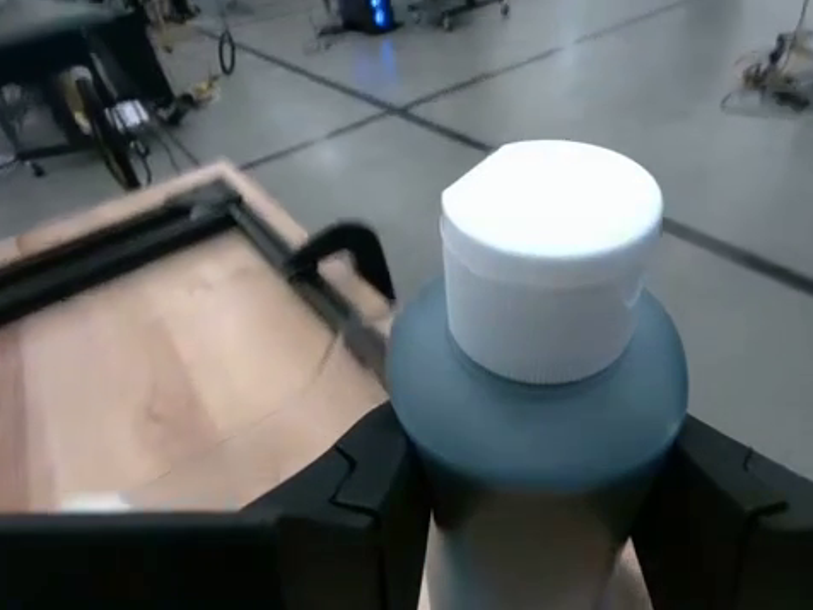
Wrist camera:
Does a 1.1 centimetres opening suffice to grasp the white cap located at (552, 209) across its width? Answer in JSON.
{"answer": false}
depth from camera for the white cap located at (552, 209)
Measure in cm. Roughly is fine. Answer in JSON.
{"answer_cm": 7}
